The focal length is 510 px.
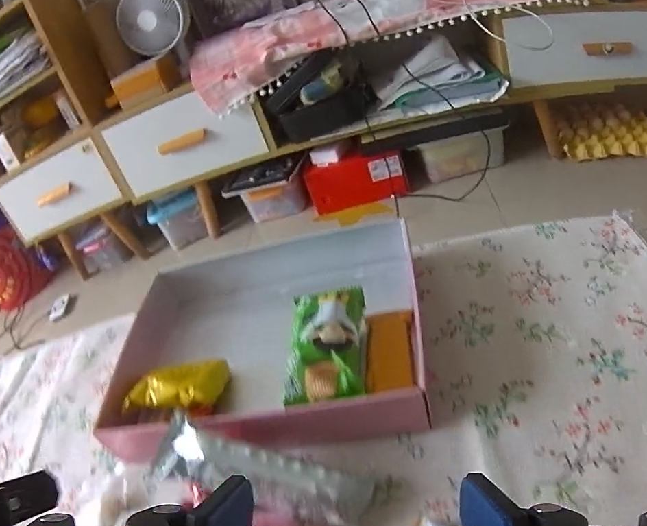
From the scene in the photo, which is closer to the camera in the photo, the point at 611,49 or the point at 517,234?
the point at 517,234

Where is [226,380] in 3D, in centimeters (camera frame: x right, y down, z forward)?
(-7.6, 9.0, 38.8)

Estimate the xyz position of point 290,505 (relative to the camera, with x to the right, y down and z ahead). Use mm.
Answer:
(-20, 138, 272)

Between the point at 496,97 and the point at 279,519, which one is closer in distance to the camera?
the point at 279,519

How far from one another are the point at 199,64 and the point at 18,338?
35.45 inches

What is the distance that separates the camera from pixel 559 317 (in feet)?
1.175

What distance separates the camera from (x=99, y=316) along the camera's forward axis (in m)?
1.209

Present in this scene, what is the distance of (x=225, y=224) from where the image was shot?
1315 millimetres

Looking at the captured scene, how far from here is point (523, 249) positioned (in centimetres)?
43.1

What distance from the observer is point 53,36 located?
38.19 inches

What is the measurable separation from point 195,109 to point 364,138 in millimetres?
373

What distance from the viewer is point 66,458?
15.41 inches

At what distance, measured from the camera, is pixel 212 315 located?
18.85 inches

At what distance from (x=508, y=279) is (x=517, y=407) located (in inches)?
5.11

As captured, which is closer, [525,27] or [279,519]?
[279,519]

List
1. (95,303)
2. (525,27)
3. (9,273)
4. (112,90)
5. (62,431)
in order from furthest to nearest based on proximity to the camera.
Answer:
(9,273) > (95,303) > (112,90) > (525,27) > (62,431)

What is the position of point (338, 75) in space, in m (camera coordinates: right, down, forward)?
(0.026, -0.387, 1.005)

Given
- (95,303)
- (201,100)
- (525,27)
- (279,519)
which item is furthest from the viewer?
(95,303)

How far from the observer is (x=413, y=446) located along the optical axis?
310 mm

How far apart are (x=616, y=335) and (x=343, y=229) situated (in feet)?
0.805

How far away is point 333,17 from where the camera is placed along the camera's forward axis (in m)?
0.989

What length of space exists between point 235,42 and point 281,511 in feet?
3.339

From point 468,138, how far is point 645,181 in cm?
41.6
